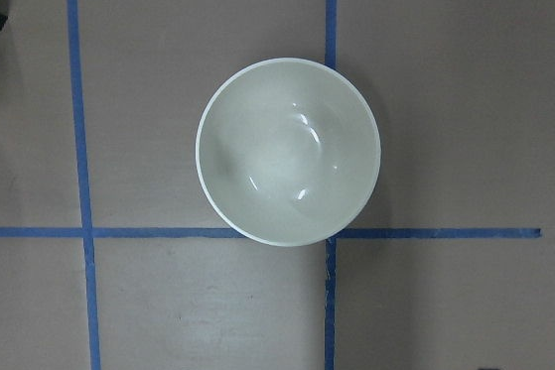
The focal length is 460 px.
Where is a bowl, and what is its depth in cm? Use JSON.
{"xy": [289, 147], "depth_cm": 44.3}
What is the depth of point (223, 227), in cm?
45.7
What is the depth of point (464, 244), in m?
0.454
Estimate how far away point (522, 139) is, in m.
0.438
